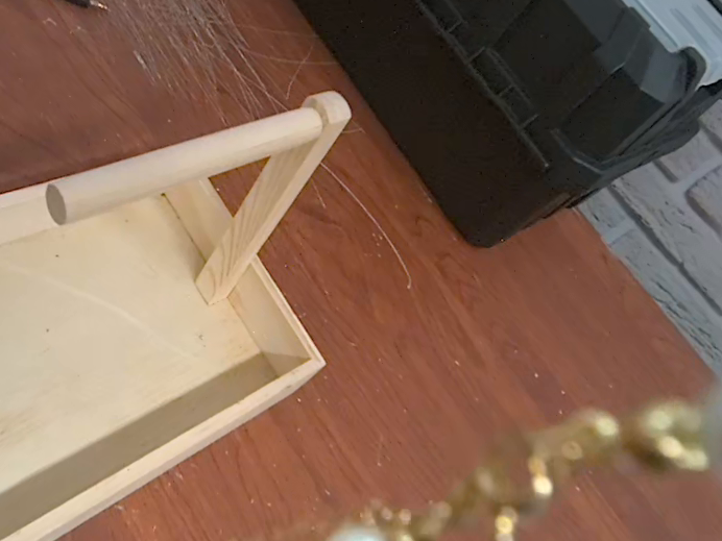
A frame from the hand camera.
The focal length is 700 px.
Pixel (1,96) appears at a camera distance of 39.9 centimeters.
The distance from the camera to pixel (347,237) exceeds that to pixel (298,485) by 12.2 centimeters.
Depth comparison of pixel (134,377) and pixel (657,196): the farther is pixel (657,196).
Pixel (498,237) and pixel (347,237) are 12.8 centimeters apart.
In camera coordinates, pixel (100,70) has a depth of 45.5 centimeters.
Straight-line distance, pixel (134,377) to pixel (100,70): 21.4 centimeters.
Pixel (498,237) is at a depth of 57.1 centimeters.
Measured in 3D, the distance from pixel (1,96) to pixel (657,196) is 57.8 centimeters.
